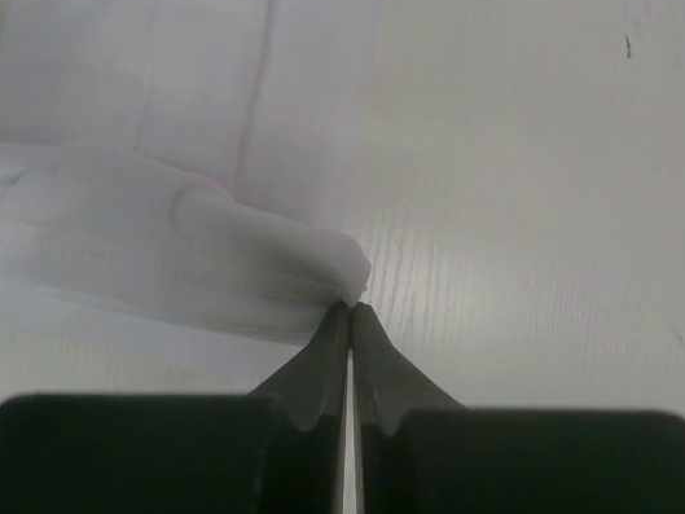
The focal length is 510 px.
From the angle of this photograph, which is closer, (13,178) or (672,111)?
(13,178)

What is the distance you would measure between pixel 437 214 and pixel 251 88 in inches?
4.87

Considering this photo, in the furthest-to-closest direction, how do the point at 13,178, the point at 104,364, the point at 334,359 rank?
the point at 104,364 > the point at 13,178 > the point at 334,359

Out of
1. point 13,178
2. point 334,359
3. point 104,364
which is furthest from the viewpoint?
point 104,364

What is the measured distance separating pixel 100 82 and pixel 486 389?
0.268m

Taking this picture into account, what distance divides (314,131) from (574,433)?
0.263 metres

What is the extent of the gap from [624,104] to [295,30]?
0.618 feet

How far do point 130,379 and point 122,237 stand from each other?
0.117m

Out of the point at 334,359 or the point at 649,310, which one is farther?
the point at 649,310

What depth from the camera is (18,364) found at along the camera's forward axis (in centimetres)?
27.1

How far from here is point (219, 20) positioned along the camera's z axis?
28.1 cm

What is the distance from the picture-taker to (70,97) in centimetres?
27.4

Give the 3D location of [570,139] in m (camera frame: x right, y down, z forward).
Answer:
(0.128, -0.066, 0.281)

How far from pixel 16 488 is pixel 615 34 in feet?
1.094

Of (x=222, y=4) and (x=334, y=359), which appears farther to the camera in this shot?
(x=222, y=4)

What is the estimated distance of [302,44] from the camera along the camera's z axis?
280 millimetres

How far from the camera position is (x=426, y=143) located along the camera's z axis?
0.277 metres

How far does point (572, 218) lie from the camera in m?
0.283

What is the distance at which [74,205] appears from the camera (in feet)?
0.585

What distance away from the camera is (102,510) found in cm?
3.2

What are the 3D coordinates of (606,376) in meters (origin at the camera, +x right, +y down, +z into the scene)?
(0.150, 0.067, 0.285)

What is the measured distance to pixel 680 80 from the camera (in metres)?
0.285

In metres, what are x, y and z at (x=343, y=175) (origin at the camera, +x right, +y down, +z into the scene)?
(0.001, -0.045, 0.279)
